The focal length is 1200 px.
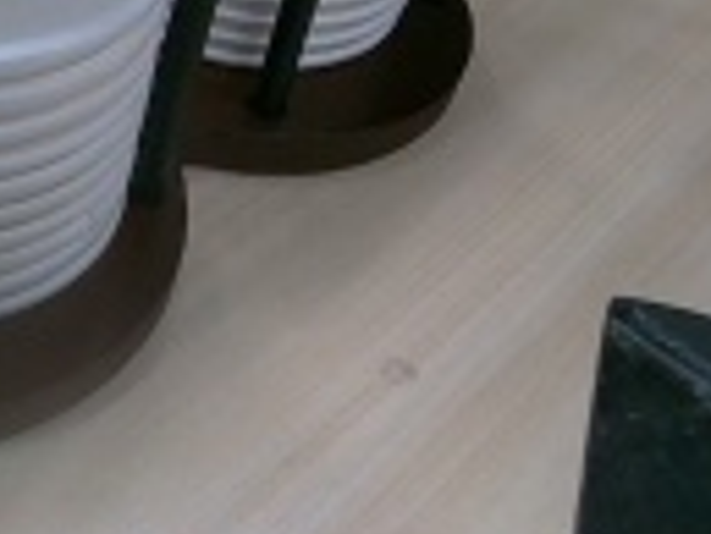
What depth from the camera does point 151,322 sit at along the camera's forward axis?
0.653 feet

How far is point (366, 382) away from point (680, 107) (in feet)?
0.421

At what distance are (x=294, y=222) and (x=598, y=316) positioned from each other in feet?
0.197

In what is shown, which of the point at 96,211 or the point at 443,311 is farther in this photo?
the point at 443,311

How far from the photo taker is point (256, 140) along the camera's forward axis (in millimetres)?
239

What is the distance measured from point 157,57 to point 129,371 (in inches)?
2.08

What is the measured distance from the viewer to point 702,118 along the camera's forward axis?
303mm

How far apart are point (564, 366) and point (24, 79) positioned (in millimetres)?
121

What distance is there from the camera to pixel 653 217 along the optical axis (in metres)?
0.271

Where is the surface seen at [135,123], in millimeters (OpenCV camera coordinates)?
(-35, -23, 189)

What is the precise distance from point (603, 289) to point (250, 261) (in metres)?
0.071

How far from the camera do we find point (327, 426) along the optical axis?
0.674 feet

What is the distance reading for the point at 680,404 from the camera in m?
0.096

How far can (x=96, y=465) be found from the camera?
0.609ft

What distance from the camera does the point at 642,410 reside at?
3.99 inches

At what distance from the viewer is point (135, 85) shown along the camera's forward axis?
178 mm

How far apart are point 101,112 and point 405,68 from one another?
108 mm

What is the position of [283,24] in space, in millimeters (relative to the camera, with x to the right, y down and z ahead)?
(-14, -45, 227)

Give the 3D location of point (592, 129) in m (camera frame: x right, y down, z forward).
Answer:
(0.050, -0.031, 0.288)
